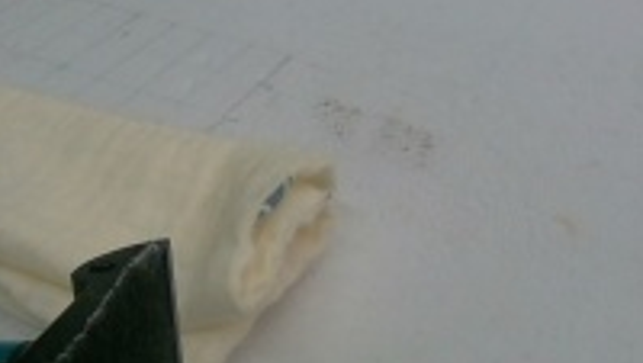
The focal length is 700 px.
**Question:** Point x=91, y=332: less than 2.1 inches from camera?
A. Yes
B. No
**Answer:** B.

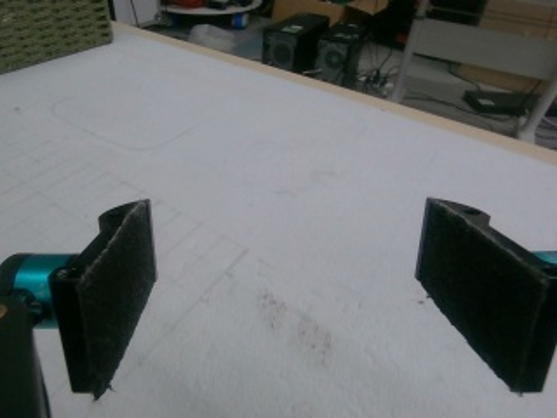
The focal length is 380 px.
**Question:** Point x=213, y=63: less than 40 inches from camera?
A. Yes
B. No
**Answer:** A.

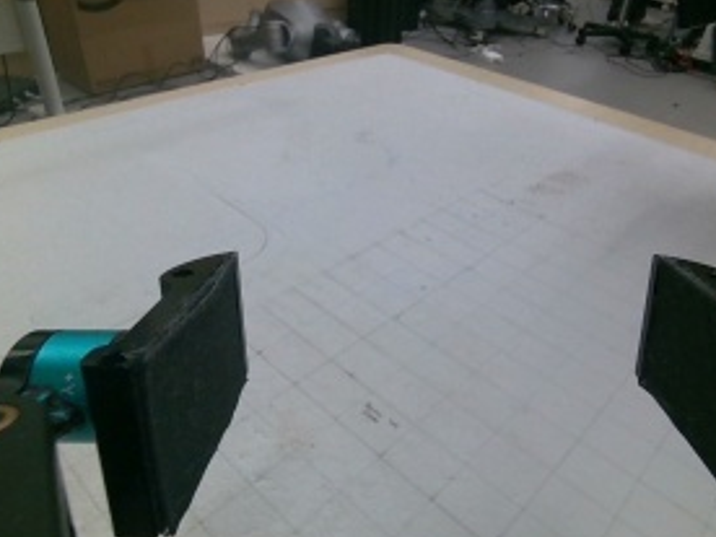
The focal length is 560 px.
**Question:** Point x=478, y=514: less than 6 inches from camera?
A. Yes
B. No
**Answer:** B.

